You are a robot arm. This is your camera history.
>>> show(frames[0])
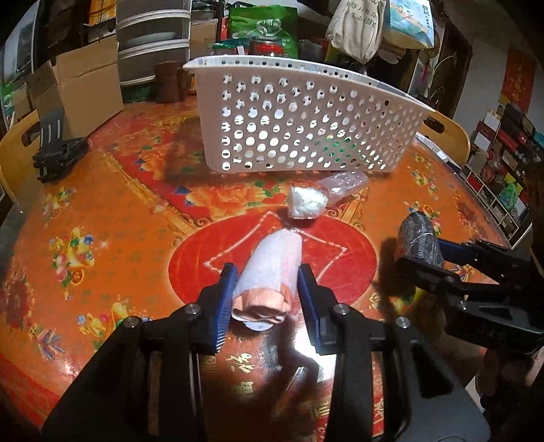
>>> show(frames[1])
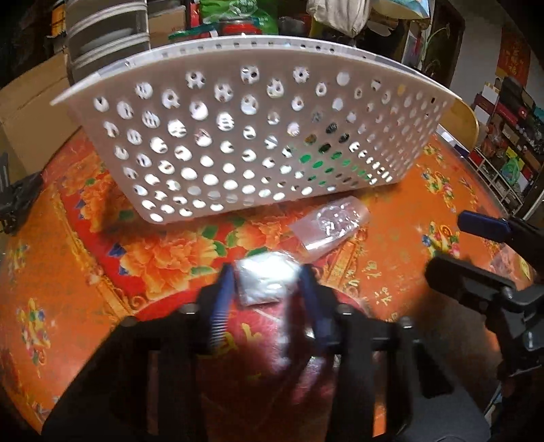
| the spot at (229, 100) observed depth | 80 mm. |
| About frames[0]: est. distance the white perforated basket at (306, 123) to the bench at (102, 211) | 227 mm. |
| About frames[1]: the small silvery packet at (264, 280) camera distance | 108 mm. |
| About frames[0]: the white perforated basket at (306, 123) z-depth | 178 mm. |
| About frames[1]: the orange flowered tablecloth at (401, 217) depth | 175 mm. |
